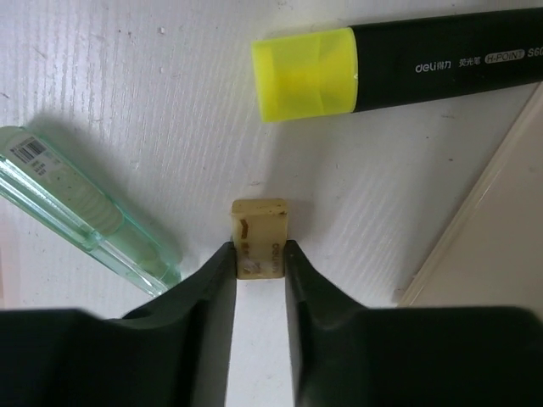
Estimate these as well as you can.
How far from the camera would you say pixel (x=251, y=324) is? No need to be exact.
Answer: ~17cm
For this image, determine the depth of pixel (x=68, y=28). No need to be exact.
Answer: ~11cm
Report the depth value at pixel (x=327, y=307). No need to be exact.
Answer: ~8cm
